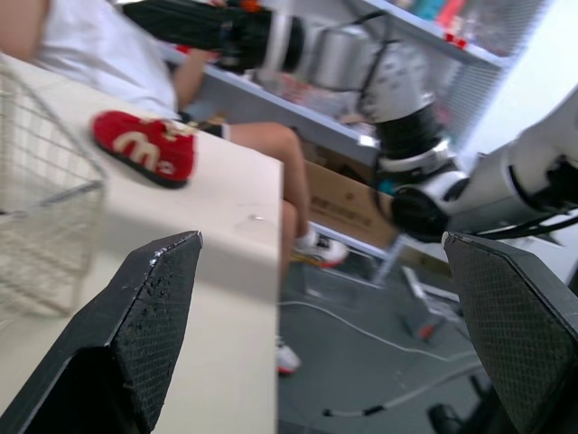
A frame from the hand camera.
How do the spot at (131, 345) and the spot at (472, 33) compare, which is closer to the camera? the spot at (131, 345)
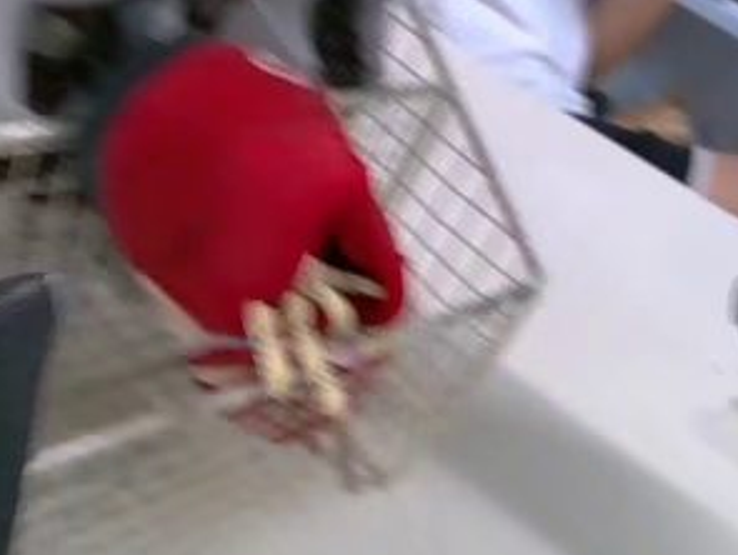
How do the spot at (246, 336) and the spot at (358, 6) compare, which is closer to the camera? the spot at (246, 336)
